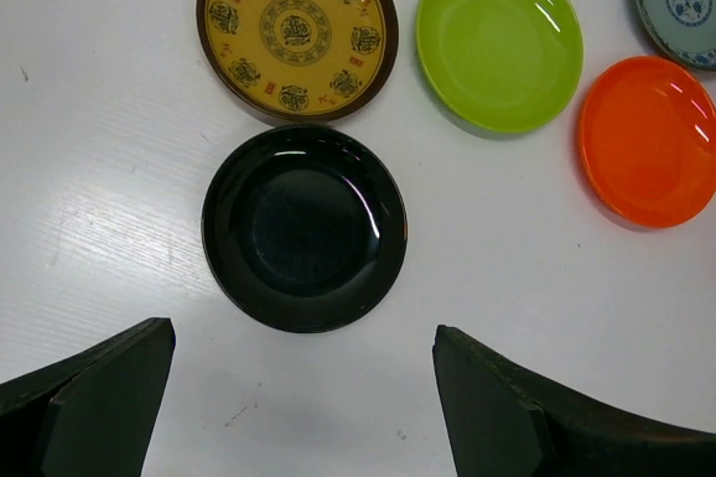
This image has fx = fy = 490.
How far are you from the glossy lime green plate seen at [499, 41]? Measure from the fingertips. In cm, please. 36.8cm.
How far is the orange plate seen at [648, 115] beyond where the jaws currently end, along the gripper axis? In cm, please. 30.8cm.
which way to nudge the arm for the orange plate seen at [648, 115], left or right Right.
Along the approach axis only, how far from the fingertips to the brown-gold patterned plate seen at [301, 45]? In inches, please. 11.3in.
